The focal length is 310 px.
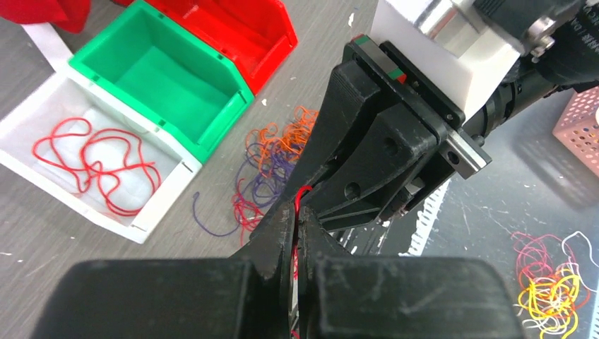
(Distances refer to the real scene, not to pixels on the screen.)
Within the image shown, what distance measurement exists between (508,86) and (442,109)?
0.066 m

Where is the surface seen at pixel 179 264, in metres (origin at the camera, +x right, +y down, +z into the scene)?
(-0.013, 0.010, 0.034)

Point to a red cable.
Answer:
[304,191]

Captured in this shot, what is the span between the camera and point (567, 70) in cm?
13.5

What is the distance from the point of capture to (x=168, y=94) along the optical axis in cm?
43.4

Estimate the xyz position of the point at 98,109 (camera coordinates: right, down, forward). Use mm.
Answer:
(-269, -83, 405)

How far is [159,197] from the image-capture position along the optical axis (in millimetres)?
364

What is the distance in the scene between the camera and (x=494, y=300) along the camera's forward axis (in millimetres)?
32

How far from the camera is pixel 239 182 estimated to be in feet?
1.421

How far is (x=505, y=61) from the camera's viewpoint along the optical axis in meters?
0.101

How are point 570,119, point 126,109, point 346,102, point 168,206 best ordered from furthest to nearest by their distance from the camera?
1. point 570,119
2. point 168,206
3. point 126,109
4. point 346,102

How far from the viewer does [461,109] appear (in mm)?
118

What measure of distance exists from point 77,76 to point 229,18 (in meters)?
0.245

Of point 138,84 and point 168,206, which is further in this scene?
point 138,84

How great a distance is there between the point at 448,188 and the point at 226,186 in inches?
14.27

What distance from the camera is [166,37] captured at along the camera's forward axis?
403 mm

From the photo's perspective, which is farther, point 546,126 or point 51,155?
point 546,126

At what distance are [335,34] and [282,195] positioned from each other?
0.443 metres
